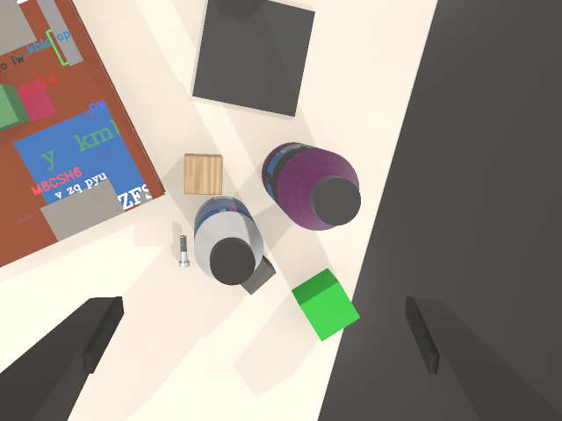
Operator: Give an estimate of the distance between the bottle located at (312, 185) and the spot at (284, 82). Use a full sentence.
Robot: The distance from the bottle located at (312, 185) to the spot at (284, 82) is 14.8 cm.
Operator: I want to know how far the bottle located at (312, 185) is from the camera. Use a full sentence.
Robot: Seen from the camera, the bottle located at (312, 185) lies at a depth of 33.1 cm.
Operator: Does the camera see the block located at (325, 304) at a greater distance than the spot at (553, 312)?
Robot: nope
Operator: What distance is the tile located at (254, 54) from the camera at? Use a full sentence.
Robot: The photo places the tile located at (254, 54) at a depth of 43.6 cm.
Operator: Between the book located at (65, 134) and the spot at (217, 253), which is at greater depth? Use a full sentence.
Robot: Given the book located at (65, 134) and the spot at (217, 253), the farther one from the lens is the book located at (65, 134).
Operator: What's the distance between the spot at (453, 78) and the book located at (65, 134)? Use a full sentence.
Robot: The direct distance between the spot at (453, 78) and the book located at (65, 134) works out to 126.6 cm.
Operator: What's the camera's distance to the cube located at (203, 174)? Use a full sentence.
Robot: The photo places the cube located at (203, 174) at a depth of 41.8 cm.
